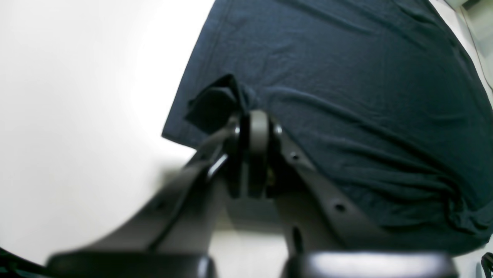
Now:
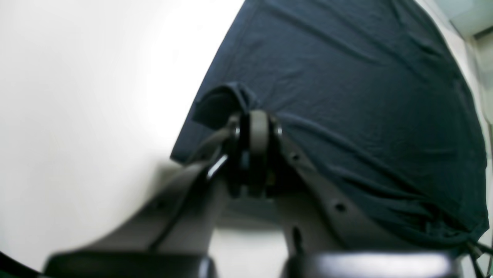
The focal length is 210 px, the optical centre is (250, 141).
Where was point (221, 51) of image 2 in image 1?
[205, 29]
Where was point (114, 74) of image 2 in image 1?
[95, 57]
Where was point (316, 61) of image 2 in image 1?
[307, 34]
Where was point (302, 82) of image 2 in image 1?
[294, 56]
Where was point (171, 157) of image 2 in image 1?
[162, 135]
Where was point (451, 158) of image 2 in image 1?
[462, 124]
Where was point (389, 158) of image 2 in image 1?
[397, 127]
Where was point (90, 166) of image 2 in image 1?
[75, 151]
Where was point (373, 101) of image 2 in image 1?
[371, 71]
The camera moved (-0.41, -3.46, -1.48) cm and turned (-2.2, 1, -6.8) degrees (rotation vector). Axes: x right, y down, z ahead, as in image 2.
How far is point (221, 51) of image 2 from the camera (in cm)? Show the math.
Same point in image 1: (205, 29)
Lens distortion: small
Without the rotation = (205, 29) rotated by (2.2, -1, 6.8) degrees = (215, 13)
Shift in y = 13 - 51 = -38 px
Pixels from centre = 13 - 141 = -128 px
Depth = (focal length * move down - pixels from centre * move ahead) / shift = (210 * (-3.46) - (-128) * (-1.48)) / (-38) = (-726.6 - 189.44) / (-38) = -916.04 / (-38) = 24.1 cm
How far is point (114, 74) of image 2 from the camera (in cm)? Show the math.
Same point in image 1: (95, 57)
Lens distortion: small
Without the rotation = (95, 57) rotated by (2.2, -1, 6.8) degrees = (98, 28)
Shift in y = 28 - 74 = -46 px
Pixels from centre = 28 - 141 = -113 px
Depth = (focal length * move down - pixels from centre * move ahead) / shift = (210 * (-3.46) - (-113) * (-1.48)) / (-46) = (-726.6 - 167.24) / (-46) = -893.84 / (-46) = 19.4 cm
